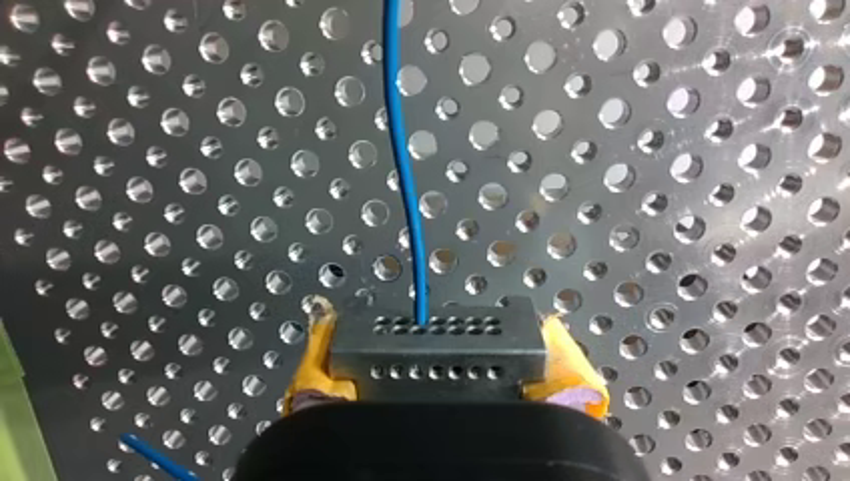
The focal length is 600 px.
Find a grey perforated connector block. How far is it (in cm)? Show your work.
Location: (464, 357)
Edges: (330, 361), (544, 346)
Size in the image = √((544 - 330)² + (361 - 346)²) = 215 px
True size ≈ 4.0 cm
Distance from the camera = focal length × true size / size in the image = 600 × 4.0 / 215 = 11.2 cm
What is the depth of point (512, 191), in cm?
19.7
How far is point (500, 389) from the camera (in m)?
0.112
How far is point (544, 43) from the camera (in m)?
0.181
